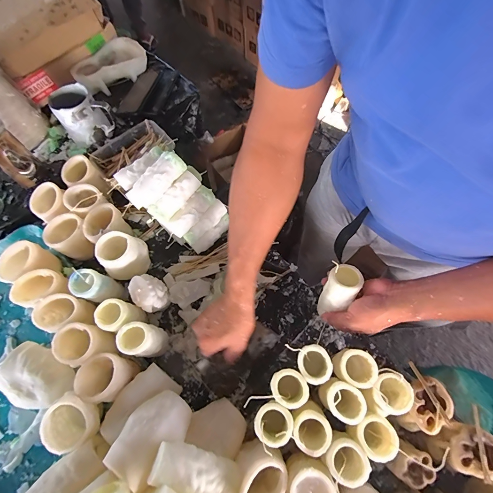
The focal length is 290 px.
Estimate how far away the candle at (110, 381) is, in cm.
46.4
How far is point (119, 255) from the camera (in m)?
0.507
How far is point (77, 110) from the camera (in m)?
0.583
